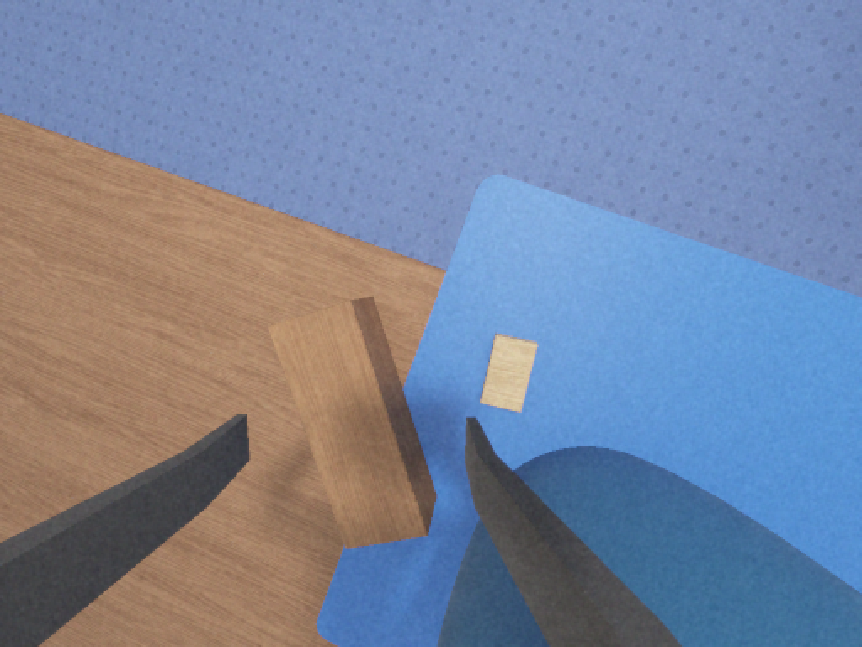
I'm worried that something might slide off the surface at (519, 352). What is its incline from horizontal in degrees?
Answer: 0 deg.
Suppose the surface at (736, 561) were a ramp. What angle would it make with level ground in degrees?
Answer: 85 deg.
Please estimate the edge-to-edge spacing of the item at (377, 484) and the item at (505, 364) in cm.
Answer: 5.9 centimetres.
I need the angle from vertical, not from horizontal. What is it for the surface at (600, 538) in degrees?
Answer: 5 deg.
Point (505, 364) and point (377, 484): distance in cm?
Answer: 12.5 centimetres.
